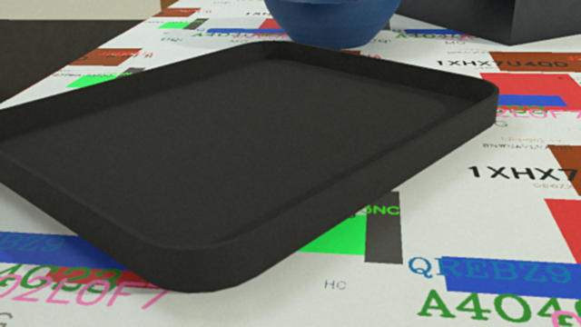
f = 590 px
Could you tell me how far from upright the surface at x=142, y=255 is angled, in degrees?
0
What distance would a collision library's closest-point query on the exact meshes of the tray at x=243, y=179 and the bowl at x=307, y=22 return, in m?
0.025
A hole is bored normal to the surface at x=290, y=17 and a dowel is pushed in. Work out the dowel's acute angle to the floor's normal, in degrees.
63
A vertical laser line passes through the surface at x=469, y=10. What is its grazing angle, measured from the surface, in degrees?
0
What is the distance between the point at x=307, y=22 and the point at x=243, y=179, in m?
0.215
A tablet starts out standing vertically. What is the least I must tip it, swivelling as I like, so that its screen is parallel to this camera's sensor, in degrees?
25
